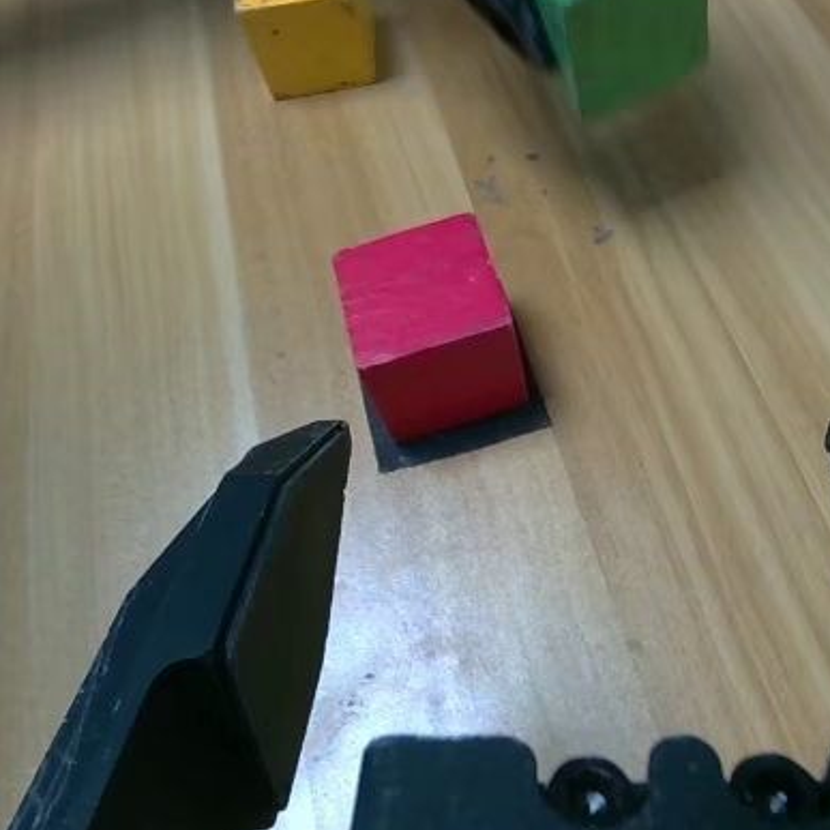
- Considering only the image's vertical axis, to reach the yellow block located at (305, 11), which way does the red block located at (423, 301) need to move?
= up
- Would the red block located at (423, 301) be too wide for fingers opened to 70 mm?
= nope
